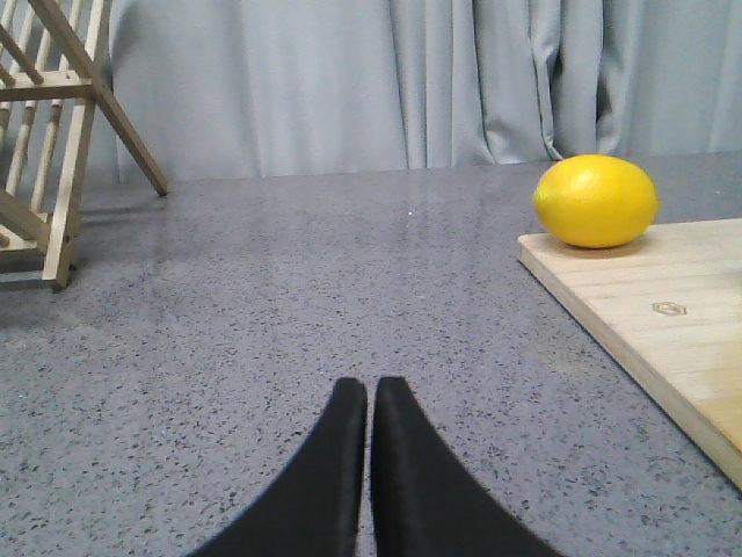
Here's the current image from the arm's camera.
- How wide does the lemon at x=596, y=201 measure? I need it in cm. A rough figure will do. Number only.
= 8
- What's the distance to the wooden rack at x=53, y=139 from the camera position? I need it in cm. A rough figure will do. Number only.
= 50
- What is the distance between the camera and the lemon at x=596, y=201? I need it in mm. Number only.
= 371
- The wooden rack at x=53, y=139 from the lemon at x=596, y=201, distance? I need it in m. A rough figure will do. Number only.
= 0.44
